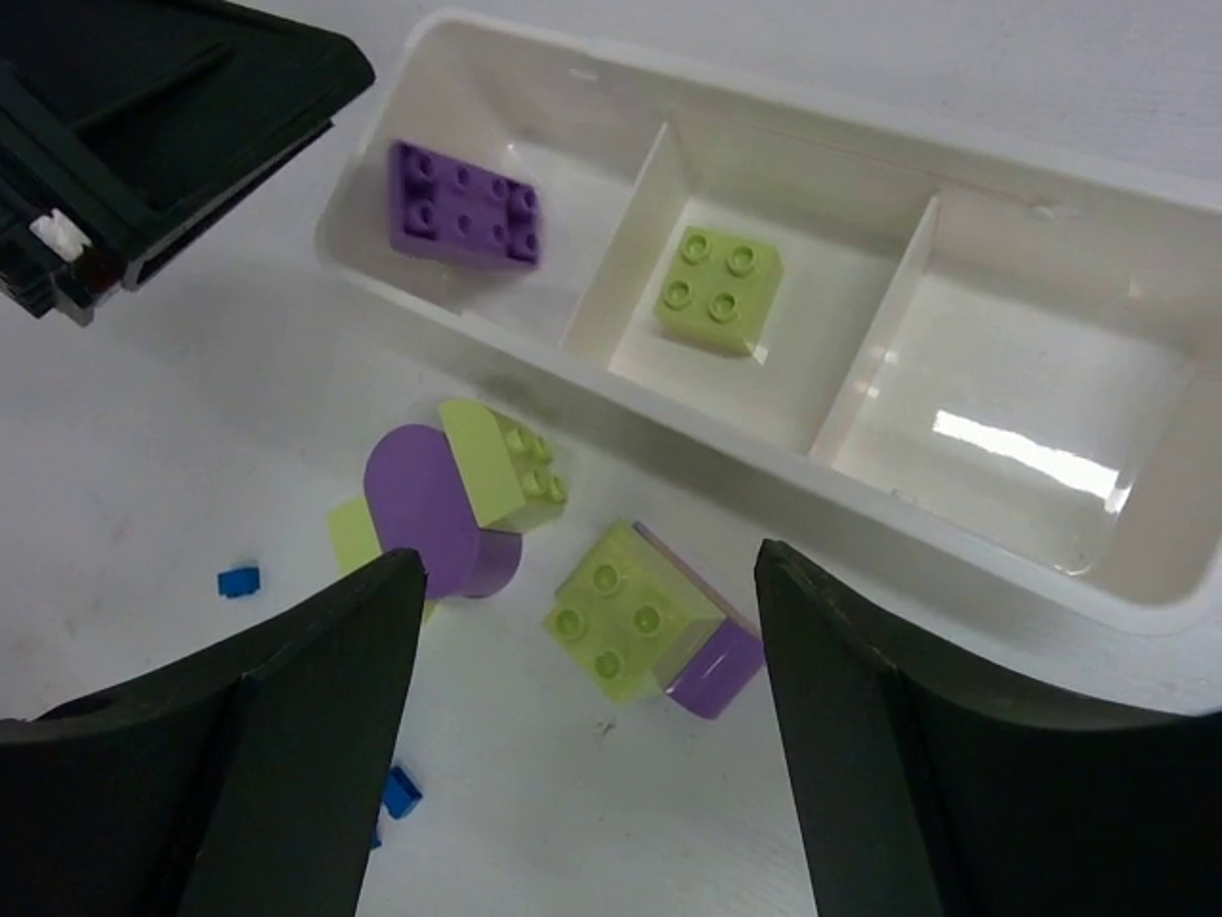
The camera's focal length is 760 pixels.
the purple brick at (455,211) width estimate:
0.031 m
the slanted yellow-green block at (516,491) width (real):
0.033 m
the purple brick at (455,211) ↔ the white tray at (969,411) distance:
0.175 m
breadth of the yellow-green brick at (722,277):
0.035 m
